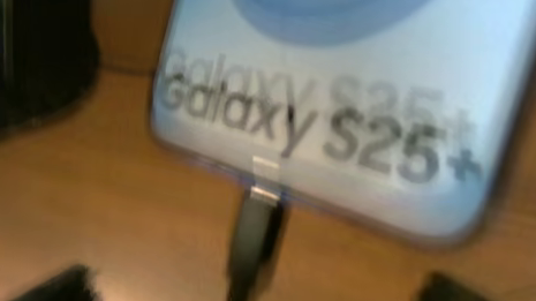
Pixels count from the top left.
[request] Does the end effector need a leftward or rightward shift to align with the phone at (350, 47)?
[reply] right
